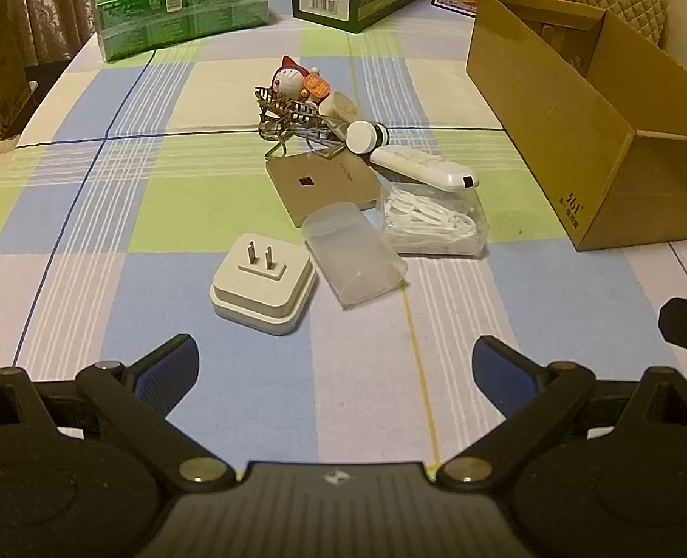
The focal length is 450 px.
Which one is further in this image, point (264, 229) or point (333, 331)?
point (264, 229)

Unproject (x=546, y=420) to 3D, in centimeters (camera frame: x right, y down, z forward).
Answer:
(3.7, 2.6, 7.4)

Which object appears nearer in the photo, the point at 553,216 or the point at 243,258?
the point at 243,258

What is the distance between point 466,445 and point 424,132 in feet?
1.092

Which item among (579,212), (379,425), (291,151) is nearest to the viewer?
(379,425)

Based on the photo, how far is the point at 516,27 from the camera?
40.4 centimetres

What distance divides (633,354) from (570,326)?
6.2 centimetres

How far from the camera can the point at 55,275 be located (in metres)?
0.318

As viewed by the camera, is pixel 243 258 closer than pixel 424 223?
Yes

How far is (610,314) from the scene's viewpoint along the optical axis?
1.079 feet

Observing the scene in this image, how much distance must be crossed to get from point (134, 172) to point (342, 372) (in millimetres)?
284

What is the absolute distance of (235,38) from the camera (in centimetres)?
59.2

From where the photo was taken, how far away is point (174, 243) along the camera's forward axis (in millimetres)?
350

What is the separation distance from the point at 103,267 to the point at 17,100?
114.4cm

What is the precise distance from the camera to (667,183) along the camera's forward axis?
311mm

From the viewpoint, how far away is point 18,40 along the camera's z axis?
4.219ft

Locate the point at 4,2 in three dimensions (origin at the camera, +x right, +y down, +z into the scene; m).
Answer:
(-0.951, -0.735, 0.813)

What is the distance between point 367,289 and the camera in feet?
1.076

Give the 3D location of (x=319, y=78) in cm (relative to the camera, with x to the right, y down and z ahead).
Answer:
(-2.6, -21.3, 45.0)

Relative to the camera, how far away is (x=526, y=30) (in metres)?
0.383

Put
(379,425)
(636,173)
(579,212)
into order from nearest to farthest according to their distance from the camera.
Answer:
(379,425), (636,173), (579,212)

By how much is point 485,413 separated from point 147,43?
0.629 metres

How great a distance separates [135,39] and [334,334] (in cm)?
52.5
